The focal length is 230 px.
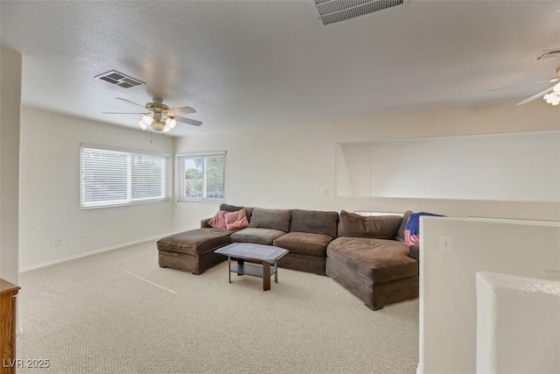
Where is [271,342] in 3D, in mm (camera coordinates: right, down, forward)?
(-71, 1315, 1983)

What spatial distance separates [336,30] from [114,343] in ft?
9.92

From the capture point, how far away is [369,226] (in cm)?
371

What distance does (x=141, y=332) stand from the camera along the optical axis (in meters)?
2.08

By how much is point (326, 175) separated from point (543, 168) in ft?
10.4

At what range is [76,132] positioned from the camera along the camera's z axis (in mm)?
4047

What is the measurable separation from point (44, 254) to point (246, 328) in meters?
3.71

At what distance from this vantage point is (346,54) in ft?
6.68

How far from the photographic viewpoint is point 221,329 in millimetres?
2141

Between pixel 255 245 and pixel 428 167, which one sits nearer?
pixel 255 245

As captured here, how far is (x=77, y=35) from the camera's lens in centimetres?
175

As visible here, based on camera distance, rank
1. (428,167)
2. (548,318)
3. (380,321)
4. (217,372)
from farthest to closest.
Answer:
(428,167) > (380,321) > (217,372) > (548,318)

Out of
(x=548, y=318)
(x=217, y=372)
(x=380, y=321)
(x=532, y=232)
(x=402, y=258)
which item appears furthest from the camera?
(x=402, y=258)

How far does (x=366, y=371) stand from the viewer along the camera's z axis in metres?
1.69

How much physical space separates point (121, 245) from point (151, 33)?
441cm

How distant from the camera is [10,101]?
205 cm

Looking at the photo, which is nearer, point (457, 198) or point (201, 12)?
point (201, 12)

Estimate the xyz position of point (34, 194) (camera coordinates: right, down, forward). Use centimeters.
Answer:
(-375, 12, 356)

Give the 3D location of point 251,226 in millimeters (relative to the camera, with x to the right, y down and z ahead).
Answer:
(-553, 766, 4543)

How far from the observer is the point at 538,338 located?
64 centimetres

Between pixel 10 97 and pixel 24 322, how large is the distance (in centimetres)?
206

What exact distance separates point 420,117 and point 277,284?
11.0 ft

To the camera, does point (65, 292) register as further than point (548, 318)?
Yes
